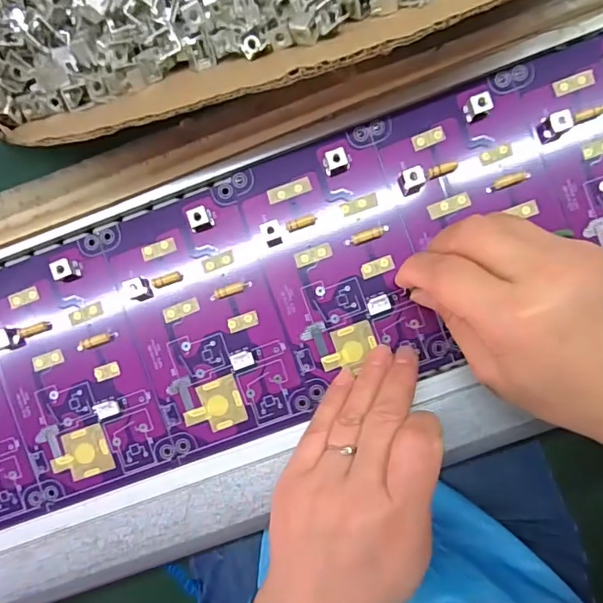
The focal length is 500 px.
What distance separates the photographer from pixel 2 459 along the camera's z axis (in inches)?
11.16

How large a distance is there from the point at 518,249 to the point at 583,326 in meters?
0.041

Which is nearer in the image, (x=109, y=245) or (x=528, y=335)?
(x=528, y=335)

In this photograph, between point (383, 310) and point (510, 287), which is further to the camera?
point (383, 310)

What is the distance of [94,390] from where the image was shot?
284 mm

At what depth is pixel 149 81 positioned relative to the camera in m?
0.260

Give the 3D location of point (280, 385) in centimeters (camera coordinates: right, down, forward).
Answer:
(-1.2, 4.9, 28.1)

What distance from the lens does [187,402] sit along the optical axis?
0.282 metres

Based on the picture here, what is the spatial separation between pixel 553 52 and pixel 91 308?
11.76 inches

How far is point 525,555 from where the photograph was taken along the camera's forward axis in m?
0.408

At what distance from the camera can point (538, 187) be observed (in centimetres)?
28.6

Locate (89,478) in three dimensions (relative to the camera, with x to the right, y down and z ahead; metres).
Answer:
(-0.125, 0.105, 0.282)

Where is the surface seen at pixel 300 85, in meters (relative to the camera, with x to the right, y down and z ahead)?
(-0.001, -0.113, 0.275)

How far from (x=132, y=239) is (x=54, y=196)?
46mm

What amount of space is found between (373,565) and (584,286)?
0.150 meters

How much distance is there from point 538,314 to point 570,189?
0.392 feet

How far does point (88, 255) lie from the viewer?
0.953 feet

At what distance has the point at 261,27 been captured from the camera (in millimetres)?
250

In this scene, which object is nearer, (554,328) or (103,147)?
(554,328)

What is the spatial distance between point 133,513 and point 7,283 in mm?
154

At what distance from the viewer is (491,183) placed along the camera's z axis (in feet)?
0.943
